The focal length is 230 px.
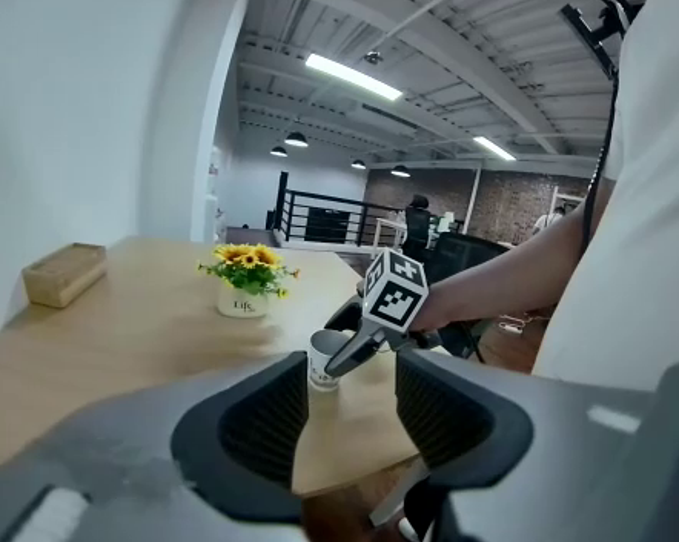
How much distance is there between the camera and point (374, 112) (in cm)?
336.0

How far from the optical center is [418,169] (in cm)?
492.1

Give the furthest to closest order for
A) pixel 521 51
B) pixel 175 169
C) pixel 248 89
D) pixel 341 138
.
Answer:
pixel 341 138
pixel 248 89
pixel 521 51
pixel 175 169

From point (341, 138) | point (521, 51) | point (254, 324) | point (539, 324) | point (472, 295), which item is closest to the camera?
point (472, 295)

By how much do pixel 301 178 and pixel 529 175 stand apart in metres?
4.475

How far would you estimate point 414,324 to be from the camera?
0.328 m

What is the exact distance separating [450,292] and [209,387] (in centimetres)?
31.6

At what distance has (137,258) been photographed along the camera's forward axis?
0.686 meters

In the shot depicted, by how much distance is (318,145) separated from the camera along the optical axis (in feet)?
14.565

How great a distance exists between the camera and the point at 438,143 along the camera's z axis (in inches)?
157.83

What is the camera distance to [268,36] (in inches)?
75.26

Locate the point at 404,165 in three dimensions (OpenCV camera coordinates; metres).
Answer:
(1.509, -2.397, 4.816)

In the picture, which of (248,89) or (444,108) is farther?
(248,89)

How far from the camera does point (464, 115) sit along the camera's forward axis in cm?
299.9

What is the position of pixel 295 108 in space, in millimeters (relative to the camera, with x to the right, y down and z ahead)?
(-891, -3199, 3851)

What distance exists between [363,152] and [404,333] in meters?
5.207

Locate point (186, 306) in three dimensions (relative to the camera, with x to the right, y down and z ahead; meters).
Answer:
(-0.380, 0.099, 0.528)

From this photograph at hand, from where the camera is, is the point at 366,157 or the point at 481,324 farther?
the point at 366,157

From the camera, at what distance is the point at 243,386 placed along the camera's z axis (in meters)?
0.080

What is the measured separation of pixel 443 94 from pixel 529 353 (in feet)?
11.325

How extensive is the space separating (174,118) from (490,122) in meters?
4.240

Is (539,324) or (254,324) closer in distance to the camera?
(254,324)

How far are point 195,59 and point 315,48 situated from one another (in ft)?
7.127
